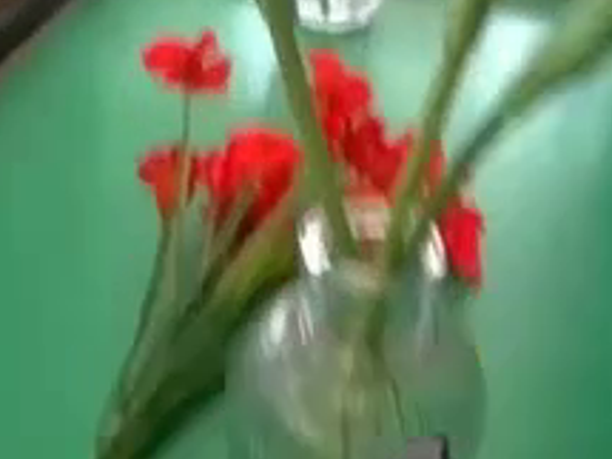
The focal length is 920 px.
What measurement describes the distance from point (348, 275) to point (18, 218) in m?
0.245

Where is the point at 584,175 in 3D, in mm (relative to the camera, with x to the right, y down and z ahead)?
(138, -27, 446)

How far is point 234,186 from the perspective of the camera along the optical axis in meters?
0.364

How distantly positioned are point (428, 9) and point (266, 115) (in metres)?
0.166

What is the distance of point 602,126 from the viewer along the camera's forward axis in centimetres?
48.5

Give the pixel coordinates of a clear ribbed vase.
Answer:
(348,380)

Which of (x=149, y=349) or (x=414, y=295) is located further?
(x=149, y=349)

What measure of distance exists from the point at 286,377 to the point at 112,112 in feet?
0.964

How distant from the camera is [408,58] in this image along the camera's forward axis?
528 millimetres

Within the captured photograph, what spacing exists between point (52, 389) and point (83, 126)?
0.164 metres

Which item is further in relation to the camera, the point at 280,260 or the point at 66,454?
the point at 280,260

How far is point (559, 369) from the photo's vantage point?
13.39 inches

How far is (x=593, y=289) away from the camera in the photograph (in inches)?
14.88

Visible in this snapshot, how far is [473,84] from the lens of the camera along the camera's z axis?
1.663 ft

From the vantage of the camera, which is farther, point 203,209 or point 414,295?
point 203,209

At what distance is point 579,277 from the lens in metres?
0.383

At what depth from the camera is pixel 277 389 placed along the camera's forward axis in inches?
7.84

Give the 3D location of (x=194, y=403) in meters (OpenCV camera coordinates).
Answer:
(-0.036, 0.059, 0.320)
